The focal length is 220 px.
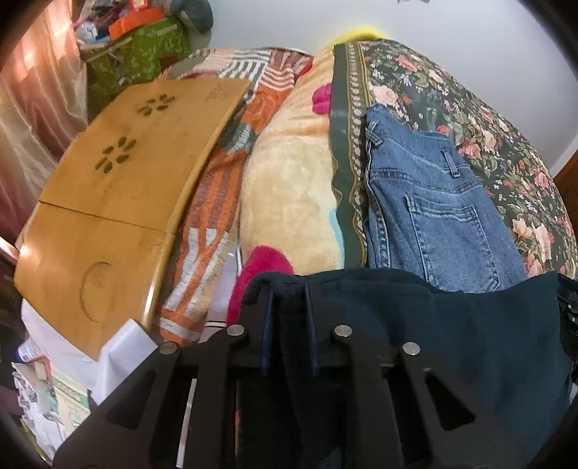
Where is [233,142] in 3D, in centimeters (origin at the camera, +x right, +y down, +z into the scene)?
(-10.3, -16.4, 36.8)

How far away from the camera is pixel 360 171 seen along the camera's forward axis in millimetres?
238

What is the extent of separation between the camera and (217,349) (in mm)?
66

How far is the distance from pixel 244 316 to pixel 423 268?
167mm

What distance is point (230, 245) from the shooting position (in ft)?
0.798

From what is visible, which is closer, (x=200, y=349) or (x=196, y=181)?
(x=200, y=349)

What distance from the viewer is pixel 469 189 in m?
0.224

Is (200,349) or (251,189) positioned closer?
(200,349)

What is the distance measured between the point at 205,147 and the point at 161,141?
75 mm

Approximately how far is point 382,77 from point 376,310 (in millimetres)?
392

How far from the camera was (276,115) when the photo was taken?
0.342 m

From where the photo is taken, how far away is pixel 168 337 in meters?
0.198

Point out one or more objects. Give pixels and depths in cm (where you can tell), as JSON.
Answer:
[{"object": "jeans", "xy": [440, 209], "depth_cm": 21.3}, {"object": "dark pants", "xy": [469, 335]}, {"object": "floral bed", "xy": [506, 144]}]

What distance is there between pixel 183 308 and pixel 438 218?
29.6cm

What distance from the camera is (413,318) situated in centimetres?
11.8

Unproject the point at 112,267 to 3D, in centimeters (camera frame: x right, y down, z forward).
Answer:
(-18.9, 3.5, 17.8)

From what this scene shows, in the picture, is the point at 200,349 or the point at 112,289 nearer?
the point at 200,349

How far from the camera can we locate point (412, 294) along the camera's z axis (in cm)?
12.7
